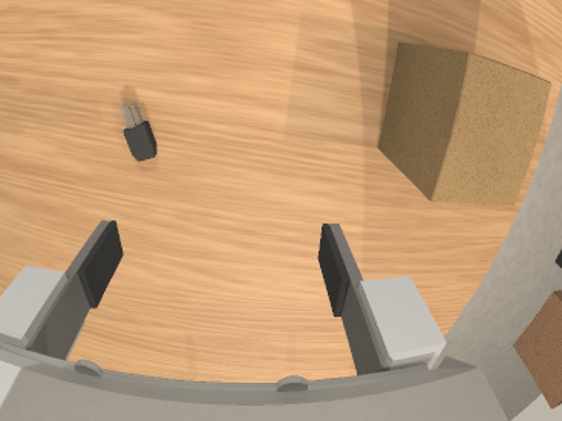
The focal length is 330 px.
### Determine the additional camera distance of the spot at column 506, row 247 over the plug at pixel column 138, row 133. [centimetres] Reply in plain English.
The spot at column 506, row 247 is more remote from the camera than the plug at pixel column 138, row 133 by 119.2 centimeters.

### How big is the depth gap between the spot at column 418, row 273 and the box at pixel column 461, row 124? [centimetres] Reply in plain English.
The distance from the camera to the spot at column 418, row 273 exceeds that to the box at pixel column 461, row 124 by 16.4 centimeters.

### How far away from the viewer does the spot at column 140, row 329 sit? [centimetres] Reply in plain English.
The camera sees the spot at column 140, row 329 at a depth of 31.8 centimeters.

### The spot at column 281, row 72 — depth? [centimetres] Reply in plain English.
The spot at column 281, row 72 has a depth from the camera of 20.0 centimeters.

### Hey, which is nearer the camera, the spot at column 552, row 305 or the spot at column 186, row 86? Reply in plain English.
In the comparison between the spot at column 552, row 305 and the spot at column 186, row 86, the closer to the camera is the spot at column 186, row 86.

